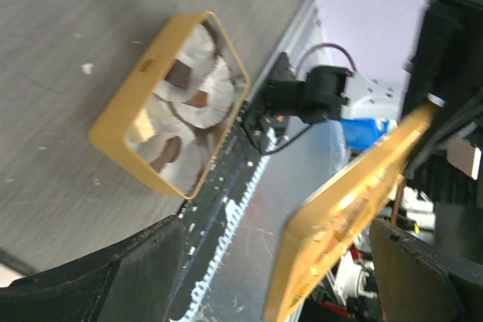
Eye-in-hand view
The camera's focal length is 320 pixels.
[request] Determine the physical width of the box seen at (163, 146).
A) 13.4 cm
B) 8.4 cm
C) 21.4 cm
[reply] A
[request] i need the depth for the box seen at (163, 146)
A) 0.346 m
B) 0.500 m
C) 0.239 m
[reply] A
